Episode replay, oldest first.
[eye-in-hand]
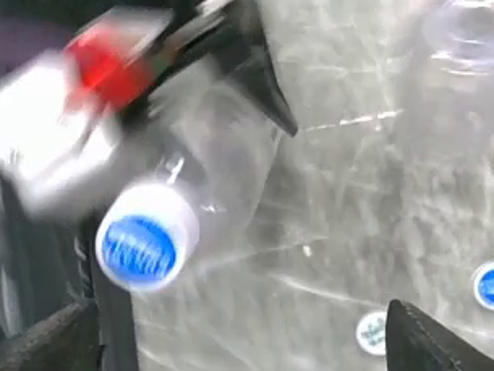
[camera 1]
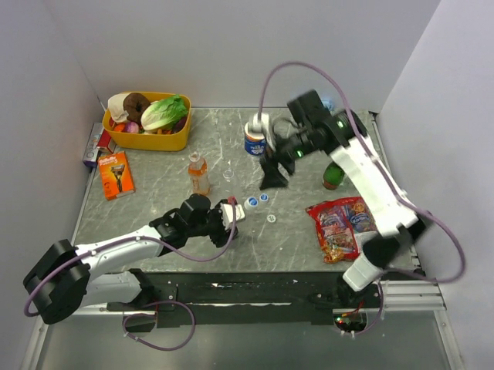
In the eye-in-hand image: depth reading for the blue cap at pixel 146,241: 0.202 meters
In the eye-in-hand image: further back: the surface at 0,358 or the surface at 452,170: The surface at 452,170
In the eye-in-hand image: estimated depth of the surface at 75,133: 0.209 meters
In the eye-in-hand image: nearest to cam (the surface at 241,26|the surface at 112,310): The surface at 241,26
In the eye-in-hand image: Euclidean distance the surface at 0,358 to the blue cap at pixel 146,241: 0.099 meters
